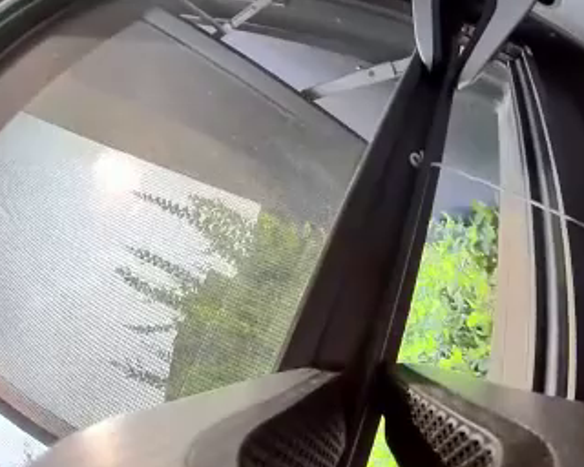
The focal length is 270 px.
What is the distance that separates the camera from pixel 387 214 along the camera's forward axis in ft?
0.400

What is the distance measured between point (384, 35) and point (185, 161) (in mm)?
383

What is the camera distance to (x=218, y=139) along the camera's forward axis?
49.2 centimetres

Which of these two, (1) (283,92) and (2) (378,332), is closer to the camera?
(2) (378,332)

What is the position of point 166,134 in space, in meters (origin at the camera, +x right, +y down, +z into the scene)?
(-0.218, -0.166, 0.461)

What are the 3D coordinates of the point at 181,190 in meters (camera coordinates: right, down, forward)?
(-0.178, -0.067, 0.446)

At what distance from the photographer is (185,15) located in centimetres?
48.3

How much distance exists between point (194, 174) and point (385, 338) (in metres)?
0.430

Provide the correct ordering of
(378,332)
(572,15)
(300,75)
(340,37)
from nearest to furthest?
(378,332) → (572,15) → (340,37) → (300,75)

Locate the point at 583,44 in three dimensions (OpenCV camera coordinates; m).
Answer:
(0.413, -0.299, 0.213)

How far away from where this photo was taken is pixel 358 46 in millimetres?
416

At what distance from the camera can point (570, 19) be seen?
20.2 centimetres

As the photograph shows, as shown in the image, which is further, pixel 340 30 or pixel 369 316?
pixel 340 30

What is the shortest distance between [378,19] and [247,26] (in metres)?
0.263

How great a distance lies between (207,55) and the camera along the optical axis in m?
0.522

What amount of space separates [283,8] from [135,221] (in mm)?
419

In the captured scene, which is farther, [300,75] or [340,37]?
[300,75]

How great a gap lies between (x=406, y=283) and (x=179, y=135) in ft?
1.552

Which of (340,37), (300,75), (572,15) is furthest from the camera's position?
(300,75)

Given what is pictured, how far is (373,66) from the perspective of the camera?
425 mm

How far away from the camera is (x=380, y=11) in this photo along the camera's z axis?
12.60 inches

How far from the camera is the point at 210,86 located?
1.716 ft

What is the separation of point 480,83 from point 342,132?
0.953 ft
